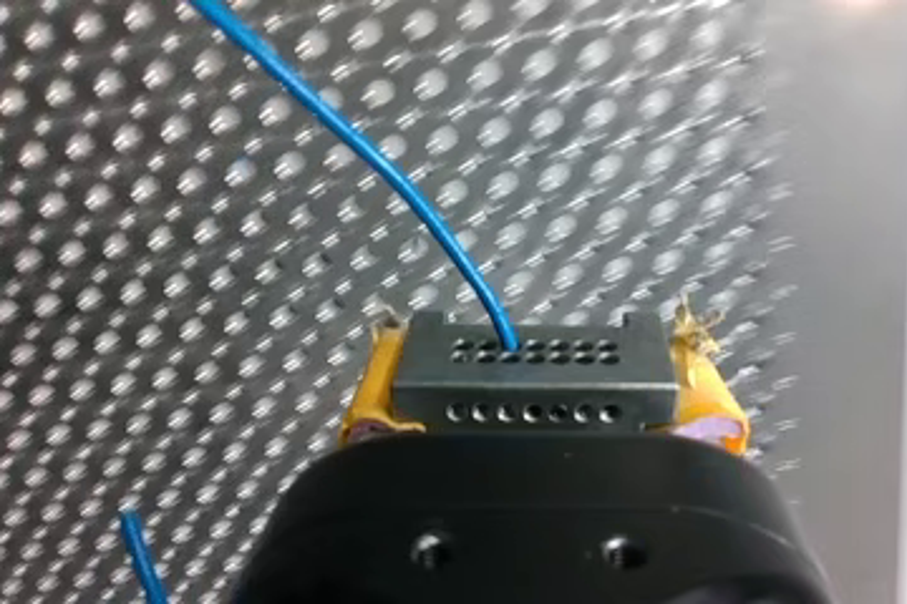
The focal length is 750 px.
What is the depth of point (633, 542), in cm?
7.3
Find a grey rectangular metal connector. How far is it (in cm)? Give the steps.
Position in the image: (588, 376)
Edge pixels: (399, 371), (673, 371)
Apparent span = 673 − 399 = 274 px
Actual span ≈ 4.3 cm
Depth = focal length × actual span / apparent span = 750 × 4.3 / 274 = 11.8 cm
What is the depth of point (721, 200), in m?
0.287
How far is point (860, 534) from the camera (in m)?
0.343
